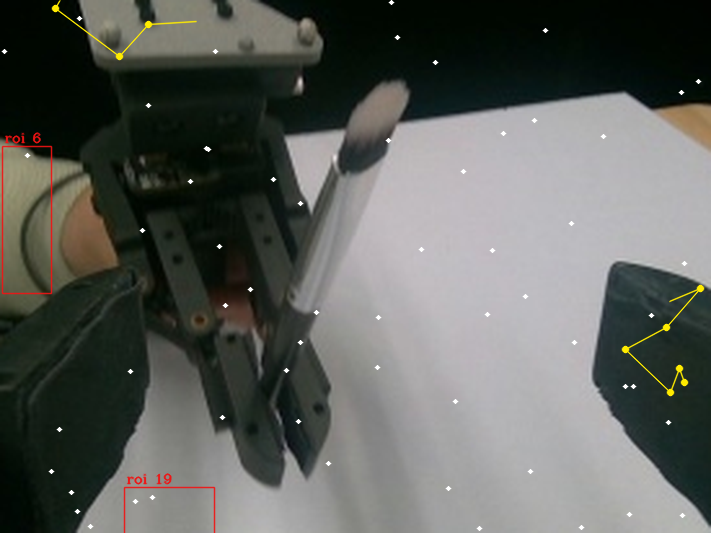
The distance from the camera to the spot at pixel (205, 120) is 19 cm.
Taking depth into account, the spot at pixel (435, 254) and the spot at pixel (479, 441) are 14 cm apart.
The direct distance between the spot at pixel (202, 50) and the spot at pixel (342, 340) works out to 19 cm.
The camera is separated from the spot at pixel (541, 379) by 30 cm.
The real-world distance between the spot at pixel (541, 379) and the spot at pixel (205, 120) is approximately 21 cm.
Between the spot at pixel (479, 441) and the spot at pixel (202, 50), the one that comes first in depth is the spot at pixel (202, 50).
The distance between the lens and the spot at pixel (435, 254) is 37 cm.
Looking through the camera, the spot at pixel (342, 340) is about 32 cm away.
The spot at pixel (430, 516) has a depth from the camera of 24 cm.
